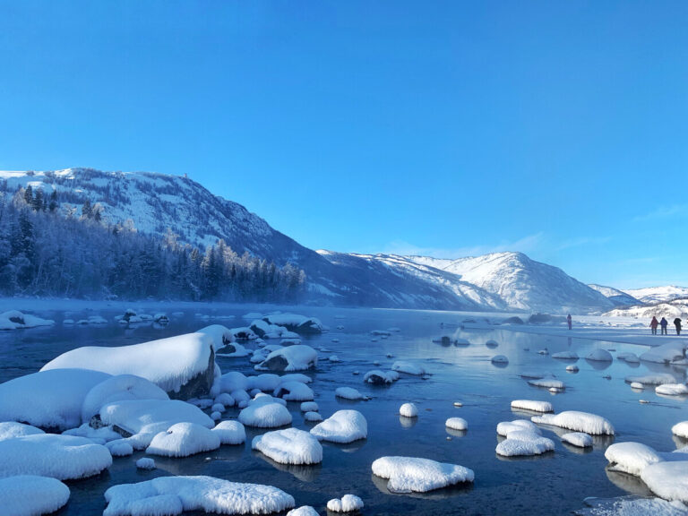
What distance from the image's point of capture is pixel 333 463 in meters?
10.1

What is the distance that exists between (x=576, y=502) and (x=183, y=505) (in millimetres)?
7686

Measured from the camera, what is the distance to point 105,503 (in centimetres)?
762

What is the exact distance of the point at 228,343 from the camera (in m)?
31.5

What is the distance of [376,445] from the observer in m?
11.5

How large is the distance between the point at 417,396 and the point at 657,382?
14.2 m

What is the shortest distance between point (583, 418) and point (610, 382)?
11.5 metres

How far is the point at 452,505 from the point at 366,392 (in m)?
10.6

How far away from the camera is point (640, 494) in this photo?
857cm

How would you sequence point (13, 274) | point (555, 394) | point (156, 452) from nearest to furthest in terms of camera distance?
point (156, 452) → point (555, 394) → point (13, 274)

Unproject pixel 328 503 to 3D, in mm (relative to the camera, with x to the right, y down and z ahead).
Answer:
(-297, 4655, 7691)

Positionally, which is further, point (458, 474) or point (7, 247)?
point (7, 247)

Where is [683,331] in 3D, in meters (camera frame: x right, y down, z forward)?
(46.78, 10.17, 55.91)

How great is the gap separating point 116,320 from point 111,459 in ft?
179

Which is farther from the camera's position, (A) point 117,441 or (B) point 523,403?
(B) point 523,403

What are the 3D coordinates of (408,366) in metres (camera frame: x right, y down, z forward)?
(3.75, 6.38, 23.81)

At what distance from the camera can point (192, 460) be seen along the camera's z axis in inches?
393

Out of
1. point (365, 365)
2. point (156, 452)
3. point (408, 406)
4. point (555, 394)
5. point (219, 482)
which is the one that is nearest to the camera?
point (219, 482)

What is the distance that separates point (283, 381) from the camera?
19375mm

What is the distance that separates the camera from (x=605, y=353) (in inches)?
1251

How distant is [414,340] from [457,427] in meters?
33.1

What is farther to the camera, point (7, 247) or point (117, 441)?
point (7, 247)

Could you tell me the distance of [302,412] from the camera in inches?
587
